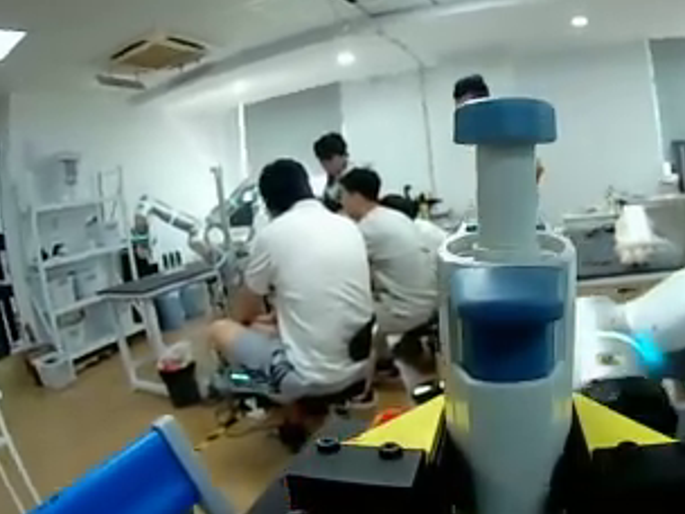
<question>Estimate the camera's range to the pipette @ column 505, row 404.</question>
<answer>Around 7.8 centimetres.</answer>
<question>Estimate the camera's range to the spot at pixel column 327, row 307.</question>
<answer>Around 168.3 centimetres.</answer>
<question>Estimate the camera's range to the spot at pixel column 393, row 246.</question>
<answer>Around 240.4 centimetres.</answer>
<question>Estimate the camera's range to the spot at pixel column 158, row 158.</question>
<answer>Around 558.0 centimetres.</answer>
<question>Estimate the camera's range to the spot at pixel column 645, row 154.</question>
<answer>Around 433.3 centimetres.</answer>
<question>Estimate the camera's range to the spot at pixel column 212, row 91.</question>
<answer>Around 531.3 centimetres.</answer>
